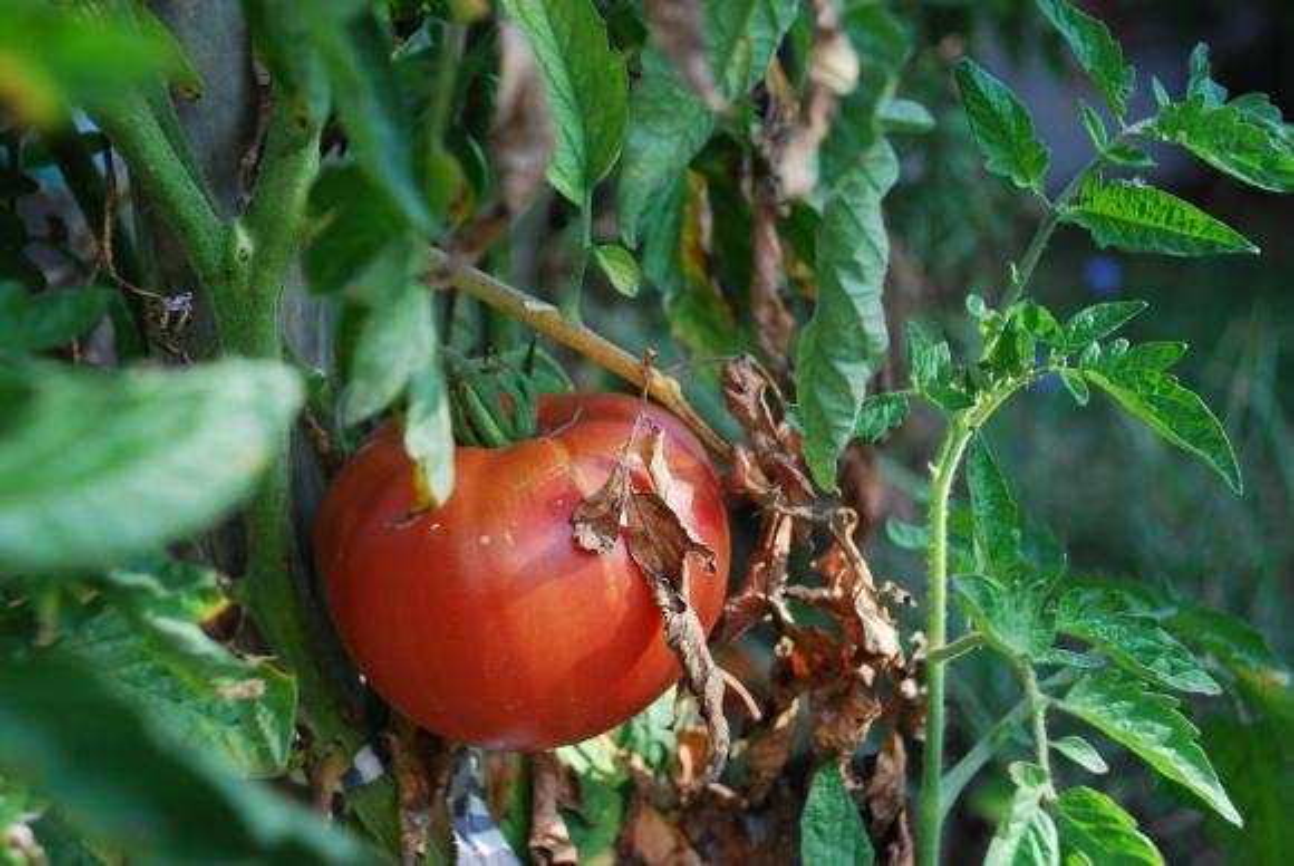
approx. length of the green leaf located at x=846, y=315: 7.3 cm
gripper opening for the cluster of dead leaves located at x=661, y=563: 2.8 cm
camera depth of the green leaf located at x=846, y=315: 51.0 cm
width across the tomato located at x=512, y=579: 9.2 cm
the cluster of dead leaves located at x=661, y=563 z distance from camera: 55.6 cm
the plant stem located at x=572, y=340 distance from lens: 56.5 cm
